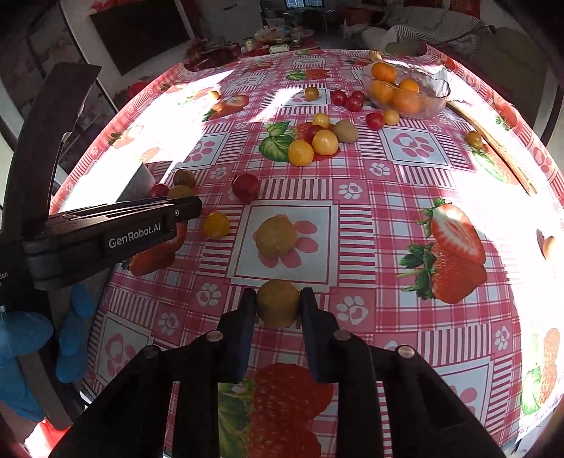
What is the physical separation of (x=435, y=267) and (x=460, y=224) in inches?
2.04

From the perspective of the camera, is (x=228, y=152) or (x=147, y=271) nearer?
(x=147, y=271)

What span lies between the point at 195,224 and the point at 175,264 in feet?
0.131

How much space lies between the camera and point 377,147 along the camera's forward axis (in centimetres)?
18.7

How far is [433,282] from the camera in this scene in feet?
0.380

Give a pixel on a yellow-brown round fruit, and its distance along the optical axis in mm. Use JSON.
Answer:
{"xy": [277, 302], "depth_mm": 108}

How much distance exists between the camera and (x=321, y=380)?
0.204ft

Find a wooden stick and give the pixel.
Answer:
(494, 144)

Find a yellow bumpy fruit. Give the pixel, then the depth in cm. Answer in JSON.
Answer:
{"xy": [276, 235], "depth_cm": 13.6}

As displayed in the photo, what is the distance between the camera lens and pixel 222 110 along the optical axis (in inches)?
11.54

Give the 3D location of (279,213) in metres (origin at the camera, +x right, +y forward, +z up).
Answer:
(0.002, 0.168, 0.021)

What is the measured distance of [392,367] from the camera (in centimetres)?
6.1

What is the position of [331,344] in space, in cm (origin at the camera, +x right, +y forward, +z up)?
(2.0, 7.2, -3.9)

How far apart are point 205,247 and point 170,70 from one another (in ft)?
2.117

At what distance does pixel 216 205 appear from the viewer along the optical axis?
0.615 ft

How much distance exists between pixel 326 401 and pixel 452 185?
8.03 inches

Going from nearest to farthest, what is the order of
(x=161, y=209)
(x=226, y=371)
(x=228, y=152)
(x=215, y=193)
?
(x=226, y=371) < (x=161, y=209) < (x=215, y=193) < (x=228, y=152)

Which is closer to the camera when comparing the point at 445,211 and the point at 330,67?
the point at 445,211

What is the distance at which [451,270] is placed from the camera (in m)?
0.116

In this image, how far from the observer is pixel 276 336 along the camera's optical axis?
4.85 inches
